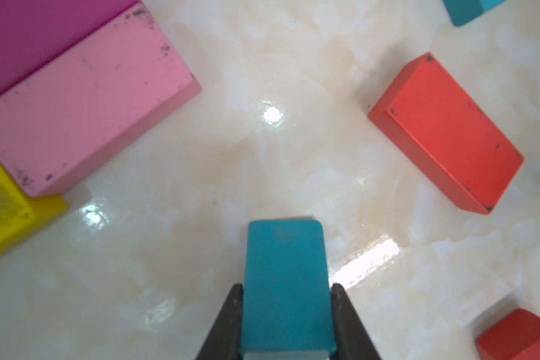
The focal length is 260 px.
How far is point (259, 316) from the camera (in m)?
0.080
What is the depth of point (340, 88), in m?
0.108
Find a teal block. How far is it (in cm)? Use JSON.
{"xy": [288, 341], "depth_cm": 7.6}
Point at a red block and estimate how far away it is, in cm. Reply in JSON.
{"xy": [426, 113], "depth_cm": 9.8}
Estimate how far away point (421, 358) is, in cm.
11.7
